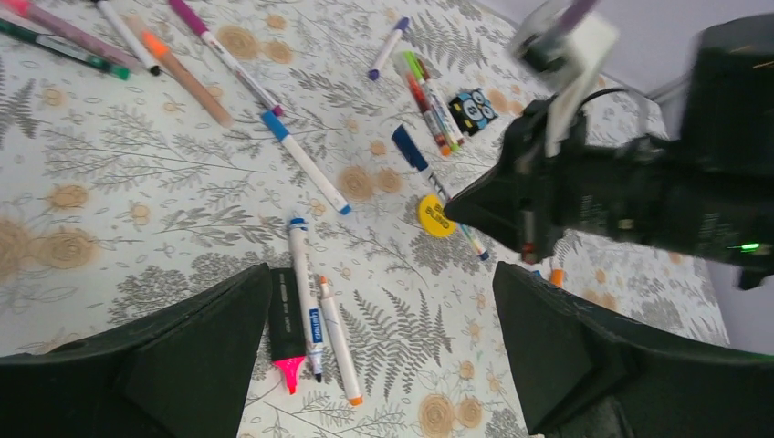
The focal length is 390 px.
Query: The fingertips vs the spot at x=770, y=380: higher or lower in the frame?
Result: Higher
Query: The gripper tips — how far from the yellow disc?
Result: 0.290 m
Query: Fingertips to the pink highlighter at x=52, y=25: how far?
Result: 0.351 m
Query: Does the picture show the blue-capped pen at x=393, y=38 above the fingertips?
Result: Yes
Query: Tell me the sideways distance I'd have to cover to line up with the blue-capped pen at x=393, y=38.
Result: 0.008 m right
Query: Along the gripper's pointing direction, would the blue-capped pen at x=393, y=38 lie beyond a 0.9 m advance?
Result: No
